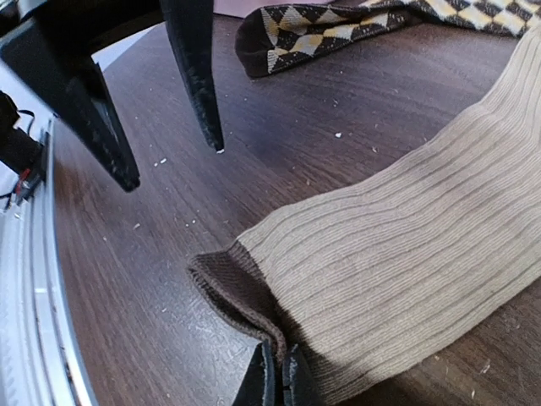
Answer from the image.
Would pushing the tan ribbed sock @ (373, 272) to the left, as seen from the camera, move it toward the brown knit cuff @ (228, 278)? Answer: yes
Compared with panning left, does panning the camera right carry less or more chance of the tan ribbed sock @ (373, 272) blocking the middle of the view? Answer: more
